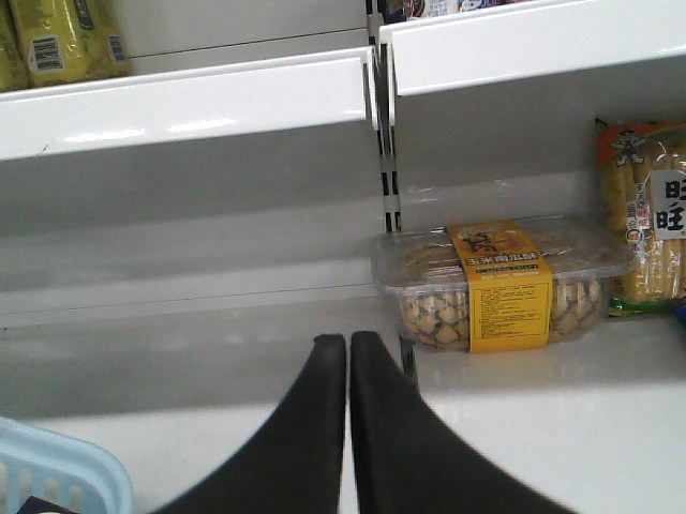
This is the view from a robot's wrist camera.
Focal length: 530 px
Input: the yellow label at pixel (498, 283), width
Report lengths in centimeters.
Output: Something like 7.2cm.
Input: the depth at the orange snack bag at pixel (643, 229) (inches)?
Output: 20.8in.
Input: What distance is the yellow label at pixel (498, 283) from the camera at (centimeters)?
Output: 46.7cm or so.
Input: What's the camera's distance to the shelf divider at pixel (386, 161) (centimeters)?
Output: Looks like 59.9cm.
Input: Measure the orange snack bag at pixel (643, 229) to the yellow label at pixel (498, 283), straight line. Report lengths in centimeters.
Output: Roughly 17.9cm in a straight line.
